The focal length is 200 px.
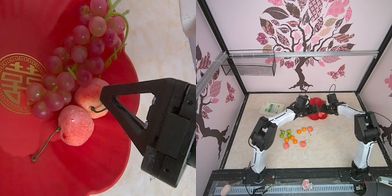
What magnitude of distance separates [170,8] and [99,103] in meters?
0.357

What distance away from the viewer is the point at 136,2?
376 millimetres

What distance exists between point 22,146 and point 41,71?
0.078 metres

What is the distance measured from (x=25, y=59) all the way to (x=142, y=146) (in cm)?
14.8

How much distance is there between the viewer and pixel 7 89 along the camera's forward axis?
0.662 ft

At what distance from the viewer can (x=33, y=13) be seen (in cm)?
22.8

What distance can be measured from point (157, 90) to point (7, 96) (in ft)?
0.466

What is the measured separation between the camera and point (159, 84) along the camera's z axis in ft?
0.507

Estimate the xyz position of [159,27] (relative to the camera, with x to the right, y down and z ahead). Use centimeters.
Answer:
(13.2, -13.8, 41.6)

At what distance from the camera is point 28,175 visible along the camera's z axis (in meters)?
0.187

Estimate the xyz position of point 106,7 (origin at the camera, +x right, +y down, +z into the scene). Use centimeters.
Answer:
(1.1, -9.1, 22.0)

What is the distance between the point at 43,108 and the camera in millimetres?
204

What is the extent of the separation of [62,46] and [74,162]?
0.126 m

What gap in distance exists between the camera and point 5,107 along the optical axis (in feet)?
0.646

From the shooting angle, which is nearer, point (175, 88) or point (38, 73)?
point (175, 88)

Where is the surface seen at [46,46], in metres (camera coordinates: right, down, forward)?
(-0.057, -0.054, 0.237)

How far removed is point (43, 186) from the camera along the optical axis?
0.182 meters

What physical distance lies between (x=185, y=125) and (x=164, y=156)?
2.5cm

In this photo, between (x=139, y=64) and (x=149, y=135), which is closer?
(x=149, y=135)

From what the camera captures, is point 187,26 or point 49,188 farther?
point 49,188

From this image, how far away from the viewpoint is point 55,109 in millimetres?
202

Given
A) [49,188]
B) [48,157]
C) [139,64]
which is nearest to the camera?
[49,188]

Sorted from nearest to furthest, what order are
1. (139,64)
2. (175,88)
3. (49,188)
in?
(175,88) < (49,188) < (139,64)
